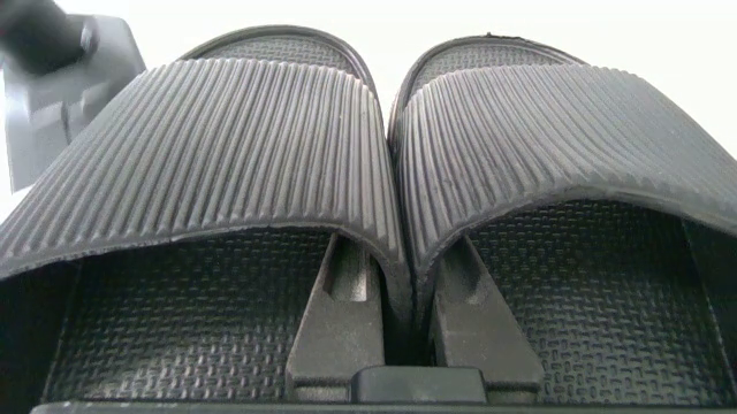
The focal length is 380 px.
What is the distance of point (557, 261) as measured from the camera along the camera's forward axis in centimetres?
10.1

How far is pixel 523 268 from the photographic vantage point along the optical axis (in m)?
0.100

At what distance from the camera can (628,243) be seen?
0.100 metres

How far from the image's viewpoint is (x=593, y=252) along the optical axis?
0.332 ft

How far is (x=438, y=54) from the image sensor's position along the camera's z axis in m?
0.138

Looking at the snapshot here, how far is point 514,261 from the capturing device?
0.329 ft

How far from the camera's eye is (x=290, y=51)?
0.131 metres
